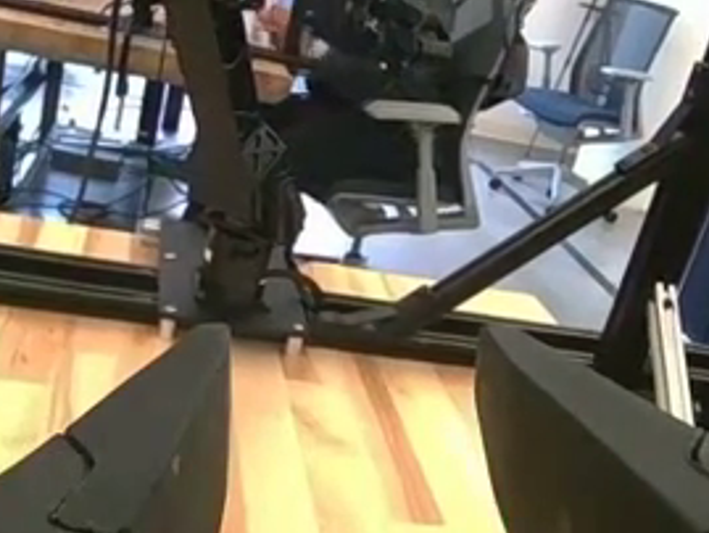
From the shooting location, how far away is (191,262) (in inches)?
29.74

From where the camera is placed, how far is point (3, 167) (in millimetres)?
2241

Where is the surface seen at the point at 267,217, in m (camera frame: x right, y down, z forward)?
(-0.069, -0.039, 0.667)

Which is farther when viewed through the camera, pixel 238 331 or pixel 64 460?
pixel 238 331

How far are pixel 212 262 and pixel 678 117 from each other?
1.328 feet

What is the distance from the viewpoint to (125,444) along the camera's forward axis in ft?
0.236

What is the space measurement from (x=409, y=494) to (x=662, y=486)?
1.740 ft

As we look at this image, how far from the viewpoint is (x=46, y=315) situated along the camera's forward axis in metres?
0.668

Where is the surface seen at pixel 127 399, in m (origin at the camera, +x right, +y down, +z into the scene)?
(-0.022, 0.013, 0.082)

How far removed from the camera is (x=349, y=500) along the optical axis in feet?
1.834

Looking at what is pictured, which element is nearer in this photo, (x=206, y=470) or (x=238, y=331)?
(x=206, y=470)

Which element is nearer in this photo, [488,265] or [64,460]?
[64,460]

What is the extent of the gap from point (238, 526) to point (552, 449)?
0.451 meters

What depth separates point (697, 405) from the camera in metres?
0.830

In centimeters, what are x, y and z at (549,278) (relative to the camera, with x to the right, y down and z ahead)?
(76.1, 4.1, 346.1)

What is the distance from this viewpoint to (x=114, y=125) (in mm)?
3031

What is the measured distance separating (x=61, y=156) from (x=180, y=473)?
290.6 centimetres

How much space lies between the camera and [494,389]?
102 mm

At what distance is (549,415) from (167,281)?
65.4 cm

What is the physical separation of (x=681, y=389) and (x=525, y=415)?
0.705m

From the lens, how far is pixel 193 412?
3.14 inches
